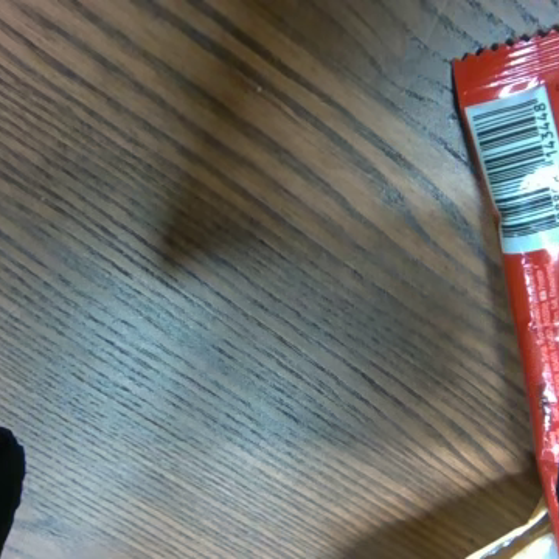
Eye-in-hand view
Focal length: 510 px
Were the white barcode dragged directly toward the gripper, would it drift right or left in this view?
A. right
B. left
B. left
Suppose the lens faces north horizontally: is the white barcode more to the east or west of the image centre?
A. east
B. west
A. east
In a left-to-right mirrored copy of this picture, which half holds the red stick packet @ (x=548, y=90): left or right?
A. right
B. left
B. left
